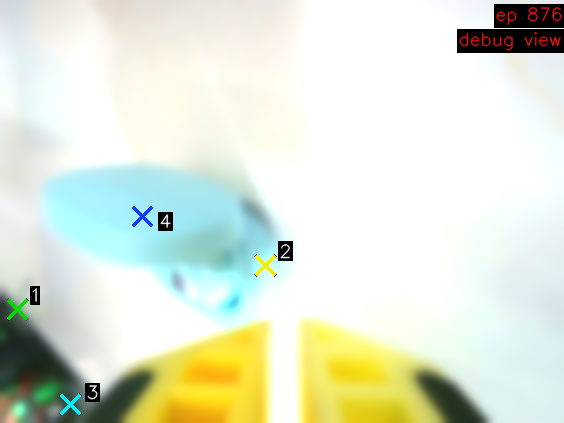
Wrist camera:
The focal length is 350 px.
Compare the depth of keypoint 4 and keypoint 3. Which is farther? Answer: keypoint 3
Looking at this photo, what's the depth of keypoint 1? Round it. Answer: approximately 34 cm
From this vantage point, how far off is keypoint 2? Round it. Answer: approximately 10 cm
